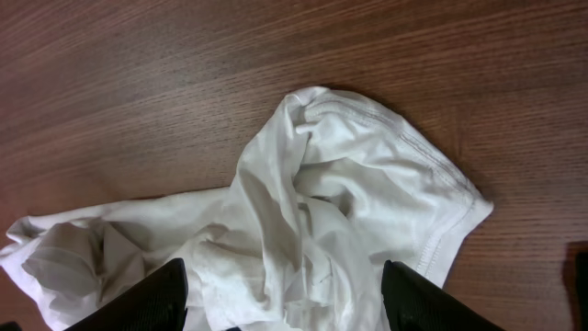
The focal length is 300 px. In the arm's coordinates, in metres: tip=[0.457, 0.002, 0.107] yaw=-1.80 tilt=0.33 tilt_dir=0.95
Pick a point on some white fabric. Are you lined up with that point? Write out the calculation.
White fabric: at (345, 199)
Spot straight below the gripper: (340, 174)
Offset right in the image ≈ 0.003 m
Offset up in the image ≈ -0.019 m
Image right, in the arm's axes = (cos(yaw), sin(yaw)) = (cos(-1.80), sin(-1.80)) = (-0.227, -0.974)
Image up, in the arm's axes = (-sin(yaw), cos(yaw)) = (0.974, -0.227)
Move = offset right × image right + offset up × image up = 0.003 × (-0.227, -0.974) + (-0.019) × (0.974, -0.227) = (-0.019, 0.001) m
Target = tip + move = (0.457, 0.002) + (-0.019, 0.001) = (0.438, 0.003) m
Distance to move = √((-0.019)² + 0.001²) = 0.019 m
Lined up (within 0.02 m)? 0.019 < 0.02, so yes
